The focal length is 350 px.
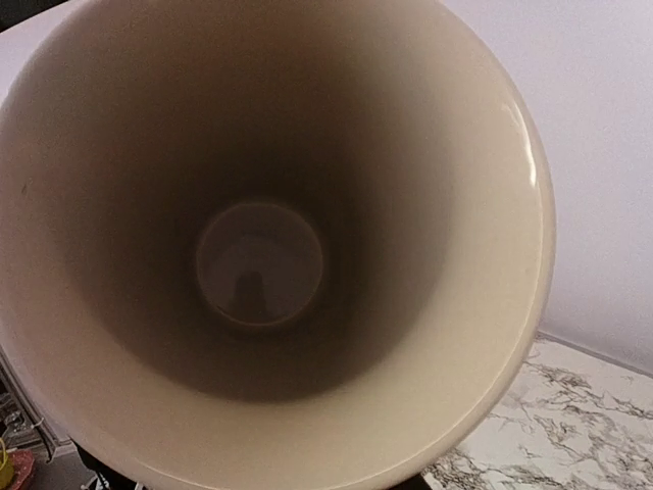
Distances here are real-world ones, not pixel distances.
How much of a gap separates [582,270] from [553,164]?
0.168 m

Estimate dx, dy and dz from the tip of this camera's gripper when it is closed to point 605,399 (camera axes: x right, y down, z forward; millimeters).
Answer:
(395, 165, 244)

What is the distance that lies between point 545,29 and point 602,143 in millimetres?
173

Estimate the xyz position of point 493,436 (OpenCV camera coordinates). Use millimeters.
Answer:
(233, 258, 379)

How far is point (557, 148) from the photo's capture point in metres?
0.417

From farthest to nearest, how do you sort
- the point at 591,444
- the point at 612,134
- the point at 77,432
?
the point at 612,134 > the point at 591,444 > the point at 77,432

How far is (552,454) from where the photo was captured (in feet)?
1.008

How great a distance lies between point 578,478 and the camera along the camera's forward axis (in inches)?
10.19

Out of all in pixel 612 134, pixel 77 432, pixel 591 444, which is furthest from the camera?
pixel 612 134

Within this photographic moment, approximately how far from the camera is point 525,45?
38.9cm

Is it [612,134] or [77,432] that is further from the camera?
[612,134]

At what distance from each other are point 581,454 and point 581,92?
45.7 centimetres

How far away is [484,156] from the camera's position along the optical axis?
63mm

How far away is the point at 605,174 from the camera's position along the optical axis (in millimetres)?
355

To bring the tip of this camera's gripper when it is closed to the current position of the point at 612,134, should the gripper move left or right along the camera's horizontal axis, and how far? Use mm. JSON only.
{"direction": "right", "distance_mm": 375}

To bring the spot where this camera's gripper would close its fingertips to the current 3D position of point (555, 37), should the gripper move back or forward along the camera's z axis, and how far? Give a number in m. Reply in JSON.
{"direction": "forward", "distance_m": 0.247}

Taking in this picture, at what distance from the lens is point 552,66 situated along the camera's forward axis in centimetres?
36.7

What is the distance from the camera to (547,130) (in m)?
0.422

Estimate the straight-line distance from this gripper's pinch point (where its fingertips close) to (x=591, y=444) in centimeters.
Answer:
43.4

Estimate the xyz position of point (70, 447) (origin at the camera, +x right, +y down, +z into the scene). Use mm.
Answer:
(-558, 463, 563)

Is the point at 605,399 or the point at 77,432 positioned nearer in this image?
the point at 77,432

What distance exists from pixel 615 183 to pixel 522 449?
364mm

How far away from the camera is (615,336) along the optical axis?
396 millimetres

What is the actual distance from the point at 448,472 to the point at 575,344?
32.9cm

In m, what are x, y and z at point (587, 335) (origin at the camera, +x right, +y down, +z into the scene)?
(0.447, 0.154, 0.452)
